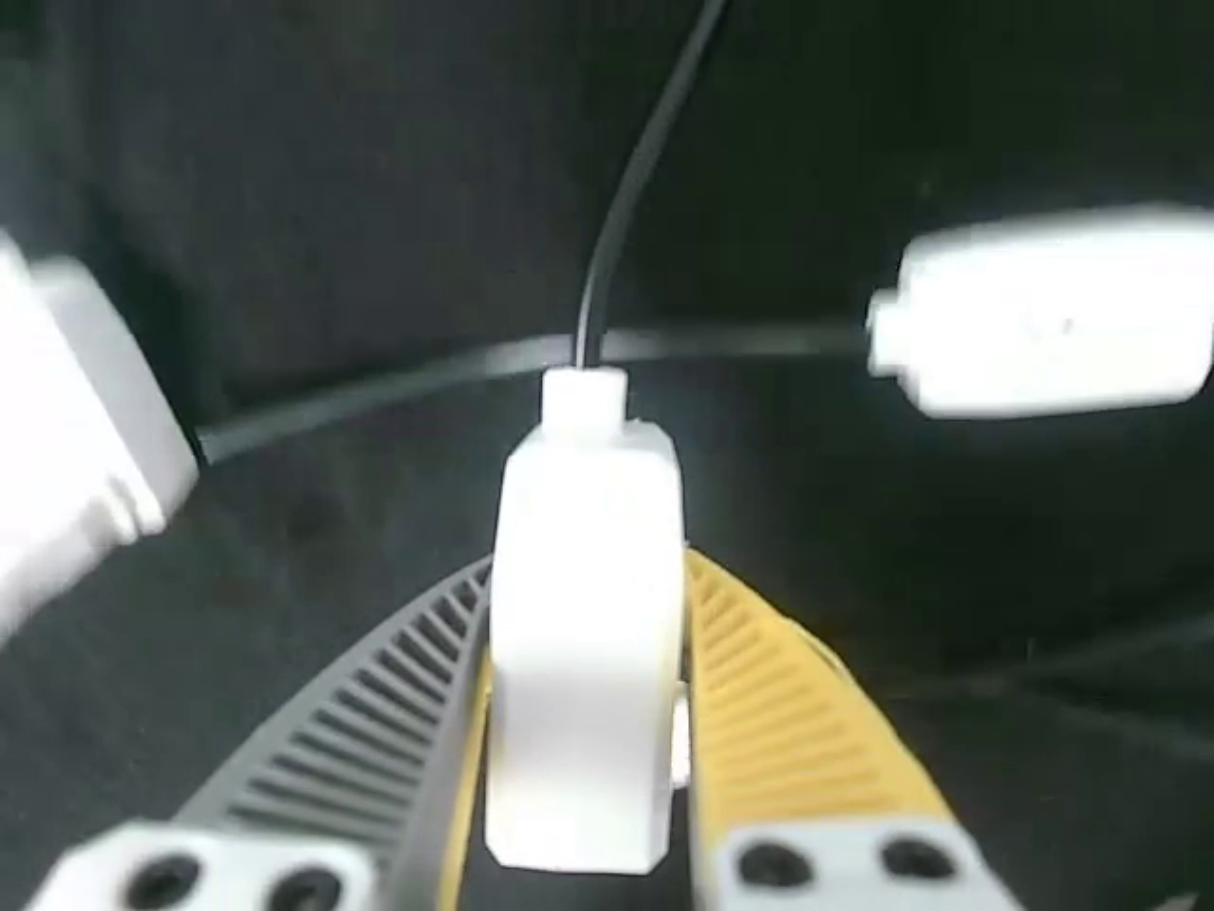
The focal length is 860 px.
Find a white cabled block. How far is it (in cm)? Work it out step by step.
Position in the image: (579, 667)
Opposite edges: (582, 871), (590, 370)
Apparent size = √((590 - 582)² + (871 - 370)²) = 501 px
True size ≈ 6.7 cm
Depth = focal length × true size / apparent size = 860 × 6.7 / 501 = 11.5 cm
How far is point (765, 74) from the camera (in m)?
0.150
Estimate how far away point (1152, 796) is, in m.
0.212
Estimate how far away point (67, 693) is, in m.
0.201
